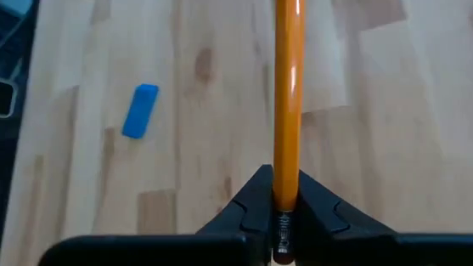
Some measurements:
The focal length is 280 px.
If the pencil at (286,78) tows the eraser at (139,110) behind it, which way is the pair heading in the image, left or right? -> right
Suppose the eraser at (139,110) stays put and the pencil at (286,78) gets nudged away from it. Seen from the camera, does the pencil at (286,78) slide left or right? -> right
